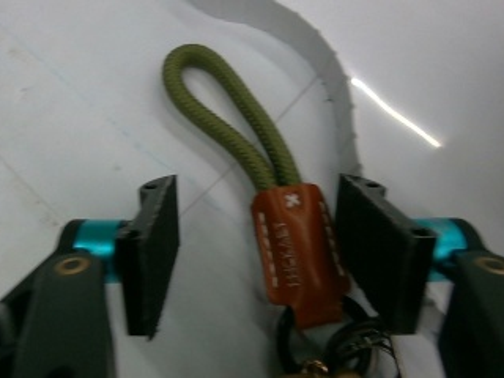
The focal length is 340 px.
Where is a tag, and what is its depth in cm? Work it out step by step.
Position in the image: (306, 277)
Edge pixels: (288, 187), (315, 324)
Apparent size = sqrt((315 - 288)^2 + (324 - 187)^2) = 140 px
Physical size: about 3.8 cm
Distance from the camera = focal length * physical size / apparent size = 340 * 3.8 / 140 = 9.2 cm
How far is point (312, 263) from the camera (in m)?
0.093
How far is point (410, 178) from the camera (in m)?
0.099
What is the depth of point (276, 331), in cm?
9.8
